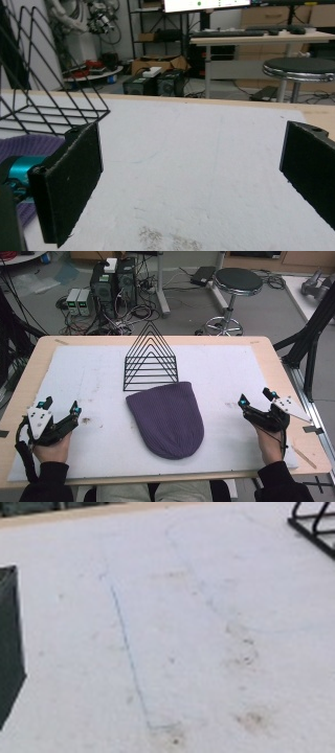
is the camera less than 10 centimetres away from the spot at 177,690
no
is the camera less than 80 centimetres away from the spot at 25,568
yes
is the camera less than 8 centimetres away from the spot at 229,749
no
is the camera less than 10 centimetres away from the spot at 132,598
no
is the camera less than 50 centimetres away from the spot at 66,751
yes
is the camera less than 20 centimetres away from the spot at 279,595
no
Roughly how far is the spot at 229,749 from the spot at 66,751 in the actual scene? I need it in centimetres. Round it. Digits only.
7
